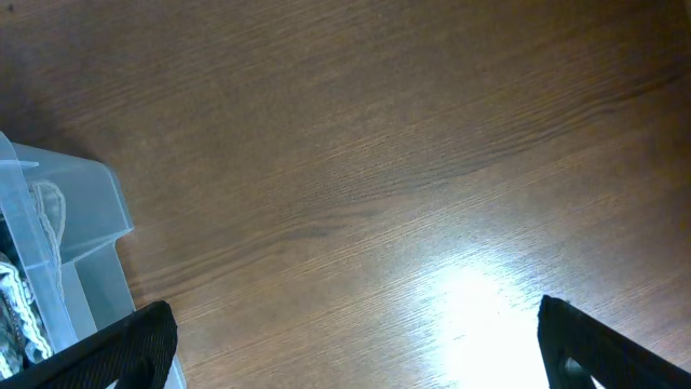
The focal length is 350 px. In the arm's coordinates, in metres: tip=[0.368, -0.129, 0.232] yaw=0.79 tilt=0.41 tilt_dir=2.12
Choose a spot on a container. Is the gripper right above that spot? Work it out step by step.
Container: at (97, 304)
Where the gripper would land: (317, 221)
Gap right in the picture ≈ -0.195 m
Gap up in the picture ≈ -0.073 m
Picture right, in the arm's axes = (cos(yaw), sin(yaw)) = (cos(0.79), sin(0.79)) = (0.704, 0.710)
Picture up, in the arm's axes = (-sin(yaw), cos(yaw)) = (-0.710, 0.704)
Move = gap right * picture right + gap up * picture up = -0.195 * (0.704, 0.710) + (-0.073) * (-0.710, 0.704) = (-0.085, -0.190) m
Goal = tip + move = (0.368, -0.129) + (-0.085, -0.190) = (0.283, -0.319) m
Length of the move = sqrt((-0.085)^2 + (-0.190)^2) = 0.208 m
Lined up (within 0.02 m)? 0.208 >= 0.02, so no
